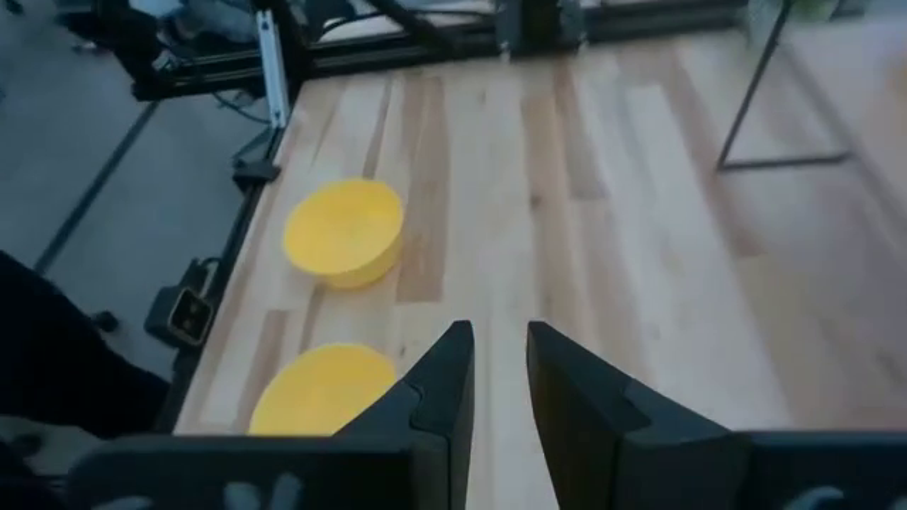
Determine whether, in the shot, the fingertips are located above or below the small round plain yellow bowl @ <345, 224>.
Below
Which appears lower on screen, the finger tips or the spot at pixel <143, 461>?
The spot at pixel <143, 461>
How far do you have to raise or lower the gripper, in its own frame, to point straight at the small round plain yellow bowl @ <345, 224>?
Down: 8.6 cm
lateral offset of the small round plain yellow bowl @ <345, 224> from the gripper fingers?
Left: 13.1 cm
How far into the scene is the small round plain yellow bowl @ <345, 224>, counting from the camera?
50.2 cm
